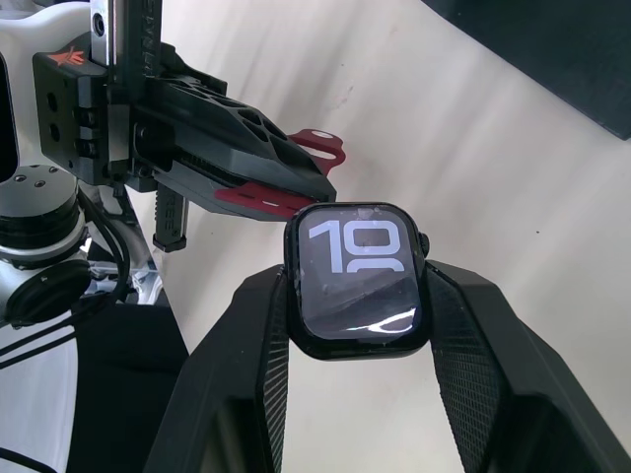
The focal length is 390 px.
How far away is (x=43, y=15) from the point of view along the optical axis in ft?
0.448

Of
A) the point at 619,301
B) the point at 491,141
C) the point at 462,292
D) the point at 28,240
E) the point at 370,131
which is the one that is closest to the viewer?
the point at 462,292

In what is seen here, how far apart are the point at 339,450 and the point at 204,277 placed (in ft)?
0.512

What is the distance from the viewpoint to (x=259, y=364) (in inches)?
2.43

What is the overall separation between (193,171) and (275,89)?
152 mm

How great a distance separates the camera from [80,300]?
32.5 cm

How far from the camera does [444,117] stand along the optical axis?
158mm

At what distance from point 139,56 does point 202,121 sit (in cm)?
3.3

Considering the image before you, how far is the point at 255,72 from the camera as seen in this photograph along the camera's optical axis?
271 millimetres

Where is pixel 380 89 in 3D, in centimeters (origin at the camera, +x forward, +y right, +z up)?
(18.6, 3.1, 7.1)

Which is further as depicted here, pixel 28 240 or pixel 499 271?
pixel 28 240

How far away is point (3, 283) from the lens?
26.3 cm

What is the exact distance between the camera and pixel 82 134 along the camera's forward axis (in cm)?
12.2

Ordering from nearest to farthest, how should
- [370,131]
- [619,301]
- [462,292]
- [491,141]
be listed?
[462,292] → [619,301] → [491,141] → [370,131]

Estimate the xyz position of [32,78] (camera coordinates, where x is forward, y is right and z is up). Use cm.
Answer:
(12.9, -9.7, 5.3)

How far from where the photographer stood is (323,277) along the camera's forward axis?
9.2 centimetres

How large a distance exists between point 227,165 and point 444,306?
7.0cm

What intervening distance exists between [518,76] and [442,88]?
0.100ft

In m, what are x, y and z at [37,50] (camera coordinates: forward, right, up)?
(0.128, -0.094, 0.062)

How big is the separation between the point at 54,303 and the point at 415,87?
11.61 inches

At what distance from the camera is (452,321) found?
79mm

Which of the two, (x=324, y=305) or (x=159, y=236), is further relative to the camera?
(x=159, y=236)

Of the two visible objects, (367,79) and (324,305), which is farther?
(367,79)
